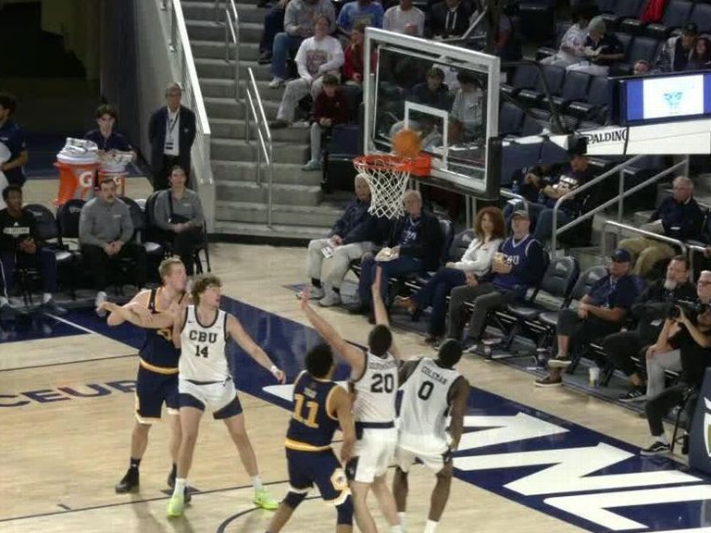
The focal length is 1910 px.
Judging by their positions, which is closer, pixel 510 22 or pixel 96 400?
pixel 96 400

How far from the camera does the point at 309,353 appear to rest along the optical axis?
11657mm

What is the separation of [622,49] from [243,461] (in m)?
11.2

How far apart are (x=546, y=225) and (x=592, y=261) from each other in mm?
675

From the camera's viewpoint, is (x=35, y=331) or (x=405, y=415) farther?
(x=35, y=331)

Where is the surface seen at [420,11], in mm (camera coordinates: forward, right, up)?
(23739, 806, 3156)

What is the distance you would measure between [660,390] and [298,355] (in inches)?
146

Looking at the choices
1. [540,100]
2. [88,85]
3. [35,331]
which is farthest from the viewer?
[88,85]

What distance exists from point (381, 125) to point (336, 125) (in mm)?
4200

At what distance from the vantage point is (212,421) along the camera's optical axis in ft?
52.2

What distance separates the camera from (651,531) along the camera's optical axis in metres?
13.3

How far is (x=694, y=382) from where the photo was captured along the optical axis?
15.1 meters

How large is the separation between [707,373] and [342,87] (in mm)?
9280

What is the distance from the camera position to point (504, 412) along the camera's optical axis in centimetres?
1634

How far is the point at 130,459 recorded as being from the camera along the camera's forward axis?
46.6 feet

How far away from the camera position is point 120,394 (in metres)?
16.6

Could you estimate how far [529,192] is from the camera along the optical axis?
20141mm

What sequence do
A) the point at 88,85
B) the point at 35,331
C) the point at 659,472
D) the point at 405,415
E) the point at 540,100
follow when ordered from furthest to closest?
the point at 88,85
the point at 540,100
the point at 35,331
the point at 659,472
the point at 405,415

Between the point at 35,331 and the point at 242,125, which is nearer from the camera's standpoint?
the point at 35,331

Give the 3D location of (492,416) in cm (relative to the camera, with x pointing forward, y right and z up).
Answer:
(1619, 116, -127)

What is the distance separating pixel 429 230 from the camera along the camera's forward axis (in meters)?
19.1

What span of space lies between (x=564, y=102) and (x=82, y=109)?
9364mm

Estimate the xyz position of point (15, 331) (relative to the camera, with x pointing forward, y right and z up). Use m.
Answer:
(18.79, -3.36, -0.64)
